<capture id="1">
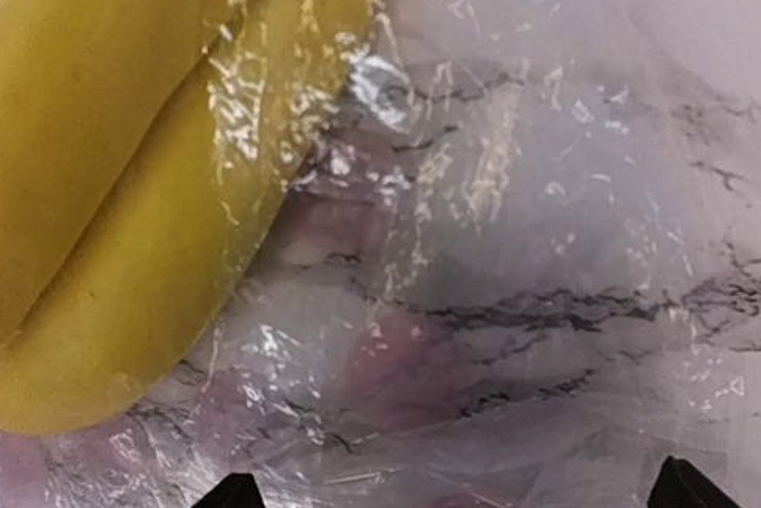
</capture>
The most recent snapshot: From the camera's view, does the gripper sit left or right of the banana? right
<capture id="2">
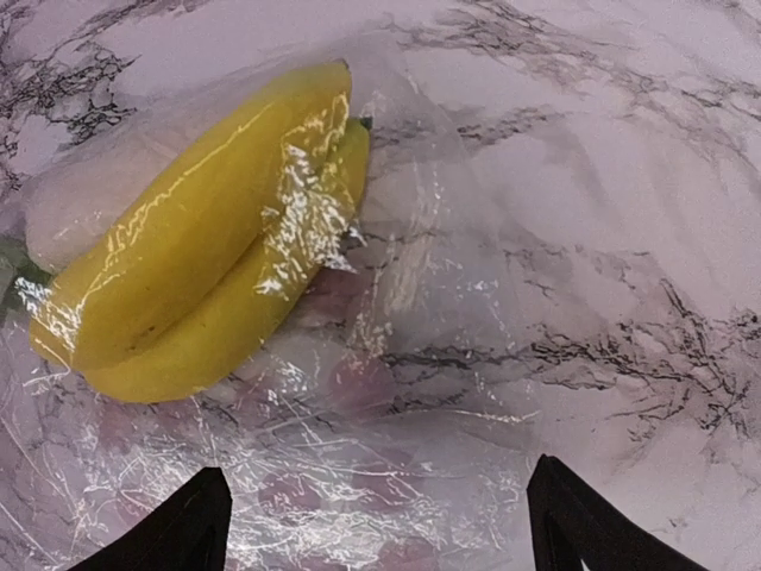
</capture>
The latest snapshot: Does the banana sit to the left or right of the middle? left
